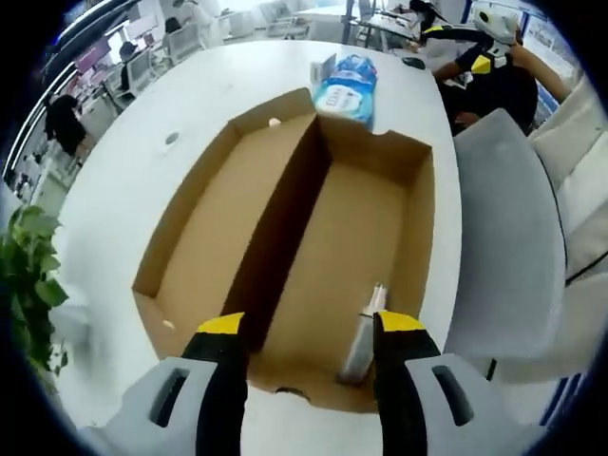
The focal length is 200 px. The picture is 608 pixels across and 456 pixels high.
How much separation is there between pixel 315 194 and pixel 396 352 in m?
0.23

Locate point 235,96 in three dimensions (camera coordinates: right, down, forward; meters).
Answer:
(-0.186, -0.316, 0.388)

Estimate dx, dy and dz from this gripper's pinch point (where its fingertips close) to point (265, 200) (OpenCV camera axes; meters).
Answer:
(-0.038, -0.073, 0.050)

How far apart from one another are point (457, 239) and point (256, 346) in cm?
32.0

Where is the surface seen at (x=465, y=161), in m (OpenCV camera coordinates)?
(0.320, -0.136, 0.311)

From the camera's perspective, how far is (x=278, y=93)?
1.257ft

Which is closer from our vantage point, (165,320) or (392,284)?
(165,320)

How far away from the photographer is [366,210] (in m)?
0.27

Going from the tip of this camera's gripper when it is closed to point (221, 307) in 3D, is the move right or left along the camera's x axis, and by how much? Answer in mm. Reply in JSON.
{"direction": "left", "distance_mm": 68}

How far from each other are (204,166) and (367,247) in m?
0.26

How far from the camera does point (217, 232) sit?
0.19 meters

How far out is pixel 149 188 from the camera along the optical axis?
290 mm

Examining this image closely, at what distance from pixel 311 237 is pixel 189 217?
174mm

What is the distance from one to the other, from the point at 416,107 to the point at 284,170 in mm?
409

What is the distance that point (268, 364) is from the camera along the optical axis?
0.555ft

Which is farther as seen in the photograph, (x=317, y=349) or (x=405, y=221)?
(x=405, y=221)

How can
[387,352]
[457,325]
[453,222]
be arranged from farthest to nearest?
[453,222] → [457,325] → [387,352]

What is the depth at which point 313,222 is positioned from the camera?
0.26 metres

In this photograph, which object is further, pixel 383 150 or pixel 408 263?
pixel 383 150

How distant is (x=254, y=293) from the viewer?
0.601ft

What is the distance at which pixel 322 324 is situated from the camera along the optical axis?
211 millimetres

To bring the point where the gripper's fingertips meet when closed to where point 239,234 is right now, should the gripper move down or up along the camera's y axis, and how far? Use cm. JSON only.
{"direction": "up", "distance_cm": 4.4}

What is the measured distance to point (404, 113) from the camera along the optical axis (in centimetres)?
36.0

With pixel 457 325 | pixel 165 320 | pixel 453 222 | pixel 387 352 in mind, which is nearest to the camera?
pixel 387 352

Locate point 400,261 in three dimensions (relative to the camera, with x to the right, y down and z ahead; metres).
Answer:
(0.106, 0.042, 0.220)

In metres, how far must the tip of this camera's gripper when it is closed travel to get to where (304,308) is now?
0.10

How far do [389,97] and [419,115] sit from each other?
86 millimetres
